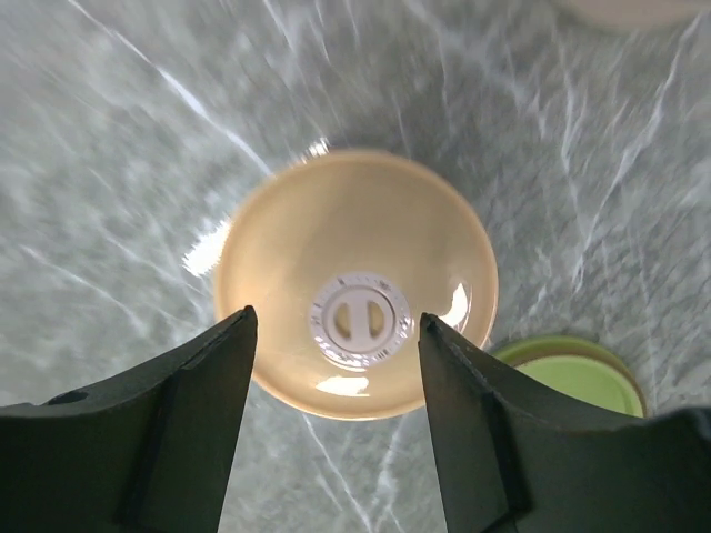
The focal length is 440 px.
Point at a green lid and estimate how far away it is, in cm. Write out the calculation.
Location: (576, 366)
Edges: (515, 343), (640, 393)
Size in pixels = sqrt((640 - 515)^2 + (393 - 343)^2) = 135 px
Physical size ≈ 7.8 cm
Depth = focal length * physical size / size in pixels = 440 * 7.8 / 135 = 25.4 cm
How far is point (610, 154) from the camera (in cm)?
22.6
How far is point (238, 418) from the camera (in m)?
0.129
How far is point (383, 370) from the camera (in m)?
0.189
